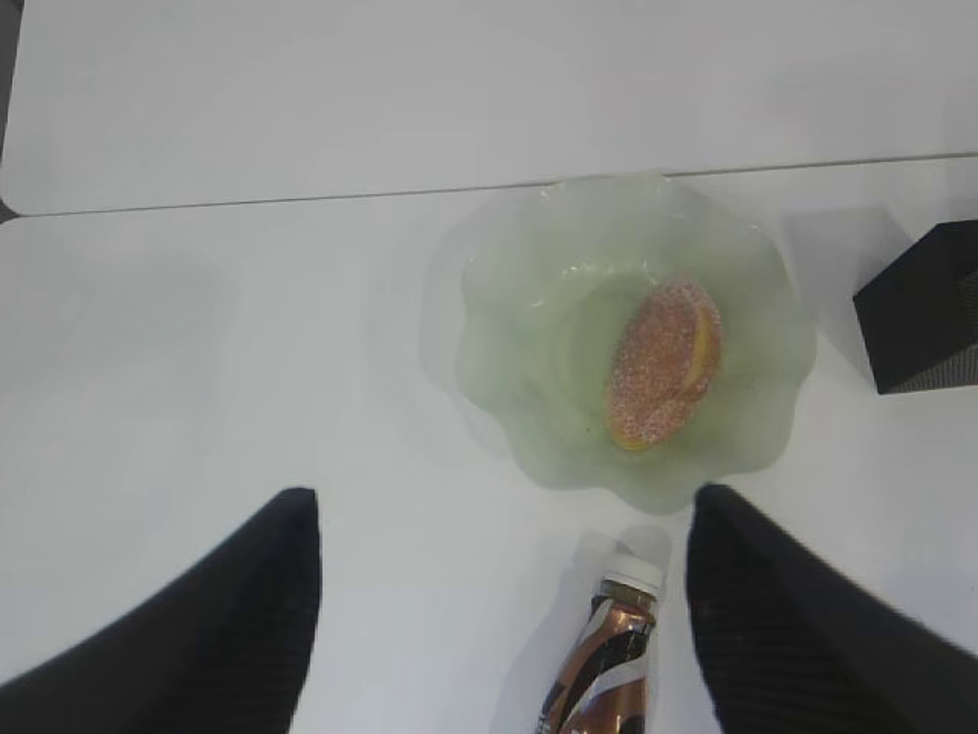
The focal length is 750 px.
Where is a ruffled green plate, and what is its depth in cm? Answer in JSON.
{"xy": [552, 289], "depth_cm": 51.8}
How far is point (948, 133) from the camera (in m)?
0.567
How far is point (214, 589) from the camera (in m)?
0.087
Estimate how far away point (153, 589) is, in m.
0.469
